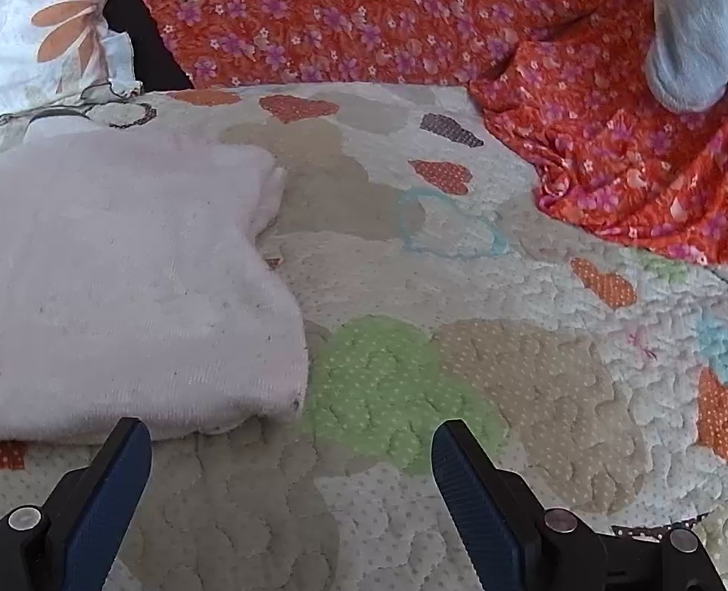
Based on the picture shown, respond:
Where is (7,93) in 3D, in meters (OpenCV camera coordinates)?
(-0.410, -0.246, 0.390)

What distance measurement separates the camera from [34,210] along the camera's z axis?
7.74 inches

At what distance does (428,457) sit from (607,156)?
0.405 m

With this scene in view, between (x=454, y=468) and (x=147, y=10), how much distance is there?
2.088 feet

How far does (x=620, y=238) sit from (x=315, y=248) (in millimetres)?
266

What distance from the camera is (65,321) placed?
0.527ft

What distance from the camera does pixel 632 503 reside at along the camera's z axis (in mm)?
170

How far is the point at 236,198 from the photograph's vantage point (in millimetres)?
239

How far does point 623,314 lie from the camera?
0.285 meters

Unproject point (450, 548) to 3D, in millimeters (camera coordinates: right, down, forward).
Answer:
(35, 92, 152)

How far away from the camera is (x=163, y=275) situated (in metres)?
0.188

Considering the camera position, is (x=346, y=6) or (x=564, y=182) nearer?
(x=564, y=182)

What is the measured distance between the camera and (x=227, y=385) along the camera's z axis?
6.01 inches

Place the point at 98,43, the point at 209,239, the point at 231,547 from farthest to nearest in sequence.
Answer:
the point at 98,43 > the point at 209,239 > the point at 231,547

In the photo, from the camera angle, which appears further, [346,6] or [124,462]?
[346,6]

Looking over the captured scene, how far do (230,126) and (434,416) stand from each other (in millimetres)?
346

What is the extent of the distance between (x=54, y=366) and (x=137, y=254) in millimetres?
68

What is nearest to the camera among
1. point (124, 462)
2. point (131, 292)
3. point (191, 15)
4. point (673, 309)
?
point (124, 462)

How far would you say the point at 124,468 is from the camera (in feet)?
0.285

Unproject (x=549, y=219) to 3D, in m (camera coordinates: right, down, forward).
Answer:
(0.163, -0.065, 0.380)

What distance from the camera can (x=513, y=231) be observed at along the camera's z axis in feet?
1.146

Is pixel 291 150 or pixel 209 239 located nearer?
pixel 209 239

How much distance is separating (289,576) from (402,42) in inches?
25.23
